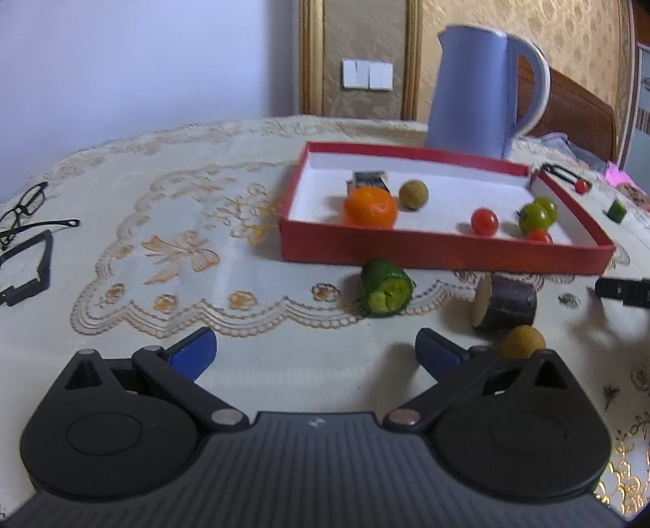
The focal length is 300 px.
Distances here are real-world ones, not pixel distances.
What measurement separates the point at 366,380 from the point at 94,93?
3.475 ft

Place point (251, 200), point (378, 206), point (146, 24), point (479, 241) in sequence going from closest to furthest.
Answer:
point (479, 241)
point (378, 206)
point (251, 200)
point (146, 24)

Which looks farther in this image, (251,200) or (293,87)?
(293,87)

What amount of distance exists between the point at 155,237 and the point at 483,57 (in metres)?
0.483

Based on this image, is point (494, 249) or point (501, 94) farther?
point (501, 94)

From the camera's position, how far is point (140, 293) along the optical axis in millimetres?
183

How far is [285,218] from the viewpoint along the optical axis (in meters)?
0.196

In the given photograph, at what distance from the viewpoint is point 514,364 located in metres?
0.079

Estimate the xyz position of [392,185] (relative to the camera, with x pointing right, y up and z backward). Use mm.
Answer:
(84, 78, -320)

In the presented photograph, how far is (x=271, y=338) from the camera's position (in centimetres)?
16.1

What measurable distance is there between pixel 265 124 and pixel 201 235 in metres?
0.410

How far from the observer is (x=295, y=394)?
0.437ft

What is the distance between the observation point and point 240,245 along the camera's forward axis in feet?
0.753

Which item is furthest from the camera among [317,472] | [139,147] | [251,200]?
[139,147]

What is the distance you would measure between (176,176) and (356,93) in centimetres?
70.6

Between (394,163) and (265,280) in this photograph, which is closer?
(265,280)

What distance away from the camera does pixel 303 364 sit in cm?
14.8

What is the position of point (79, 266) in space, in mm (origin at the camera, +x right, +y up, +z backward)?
(-206, -9, -205)

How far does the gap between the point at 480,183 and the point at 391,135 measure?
9.18 inches

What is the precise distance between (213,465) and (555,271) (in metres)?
0.271

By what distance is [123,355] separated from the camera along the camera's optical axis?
141 mm

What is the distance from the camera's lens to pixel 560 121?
1055mm

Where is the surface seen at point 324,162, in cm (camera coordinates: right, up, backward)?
(1.0, 11.2, -34.8)
